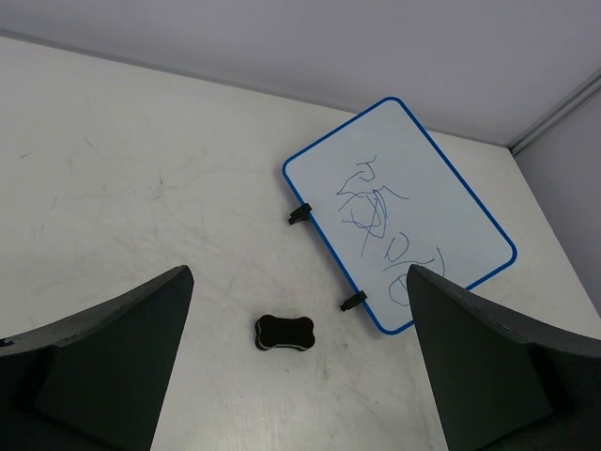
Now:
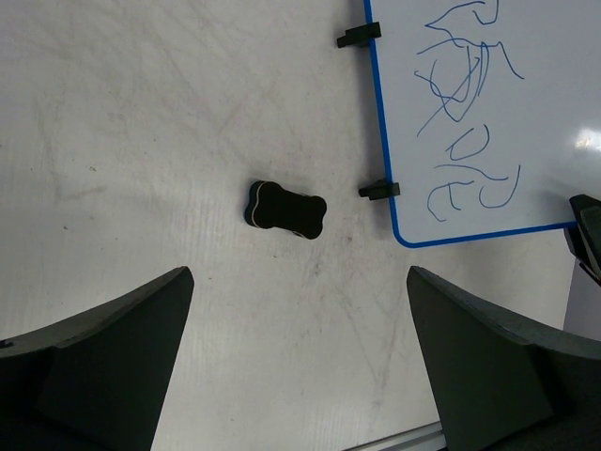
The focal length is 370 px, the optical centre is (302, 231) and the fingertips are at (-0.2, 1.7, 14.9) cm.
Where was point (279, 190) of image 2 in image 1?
[272, 319]
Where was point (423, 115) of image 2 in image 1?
[359, 242]
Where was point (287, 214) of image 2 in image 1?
[284, 334]
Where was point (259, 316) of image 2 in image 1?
[289, 422]
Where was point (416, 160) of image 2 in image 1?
[368, 271]
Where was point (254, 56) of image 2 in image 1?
[237, 247]
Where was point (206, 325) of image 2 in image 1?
[246, 436]
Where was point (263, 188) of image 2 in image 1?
[261, 320]
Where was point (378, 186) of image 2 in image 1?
[350, 298]
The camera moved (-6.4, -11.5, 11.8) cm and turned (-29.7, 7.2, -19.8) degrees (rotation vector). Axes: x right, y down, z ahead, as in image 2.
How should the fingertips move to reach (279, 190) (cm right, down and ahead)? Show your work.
Match in image 1: (272, 319)
Lens distortion: small
Corrected for the turn = (272, 319) rotated by (29.7, -7.2, 19.8) degrees = (228, 101)
Shift in y = 101 - 190 = -89 px
Pixels from centre = 101 - 231 = -130 px
Depth = (focal length · move down - pixels from centre · move ahead) / shift = (370 · (-11.5) - (-130) · 11.8) / (-89) = (-4255 - (-1534)) / (-89) = -2721 / (-89) = 30.6 cm
Right of the camera = (x - centre x) · depth / focal length = (279 - 302) · 30.6 / 370 = -1.9 cm
Down from the camera = (y - centre y) · depth / focal length = (190 - 231) · 30.6 / 370 = -3.4 cm
From the fingertips = (right, down, depth) - fingertips = (-1.9, -3.4, 30.6) - (-0.2, 1.7, 14.9) = (-1.7, -5.1, 15.7) cm
Between the fingers? no
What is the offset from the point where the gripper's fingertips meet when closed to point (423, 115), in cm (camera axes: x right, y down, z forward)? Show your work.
Match in image 1: (359, 242)
Lens distortion: small
Corrected for the turn = (359, 242) rotated by (29.7, -7.2, 19.8) degrees = (344, 53)
Shift in x = 344 - 423 = -79 px
Pixels from centre = 344 - 302 = 42 px
Depth = (focal length · move right - pixels from centre · move ahead) / shift = (370 · (-6.4) - 42 · 11.8) / (-79) = (-2368 - 495.6) / (-79) = -2863.6 / (-79) = 36.2 cm
Right of the camera = (x - centre x) · depth / focal length = (423 - 302) · 36.2 / 370 = 11.8 cm
Down from the camera = (y - centre y) · depth / focal length = (115 - 231) · 36.2 / 370 = -11.3 cm
From the fingertips = (right, down, depth) - fingertips = (11.8, -11.3, 36.2) - (-0.2, 1.7, 14.9) = (12.0, -13.0, 21.3) cm
Between the fingers? no
